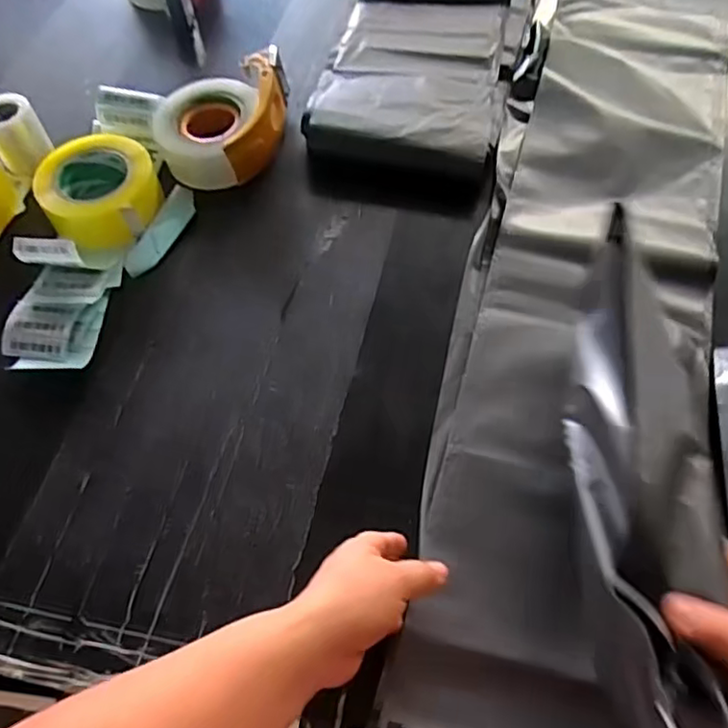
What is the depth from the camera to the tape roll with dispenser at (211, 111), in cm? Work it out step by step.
Opposite edges: (159, 156), (286, 95)
Actual size across the line of sight ≈ 16.3 cm
Size in the image = √((286 − 159)² + (156 − 95)²) = 141 px
Focal length ≈ 630 px
Depth = focal length × actual size ÷ size in the image = 630 × 16.3 ÷ 141 = 72.8 cm
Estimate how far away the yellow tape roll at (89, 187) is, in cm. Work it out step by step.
Opposite edges: (32, 194), (164, 194)
Actual size across the line of sight ≈ 14.4 cm
Size in the image = 164 − 32 = 132 px
Depth = focal length × actual size ÷ size in the image = 630 × 14.4 ÷ 132 = 68.7 cm
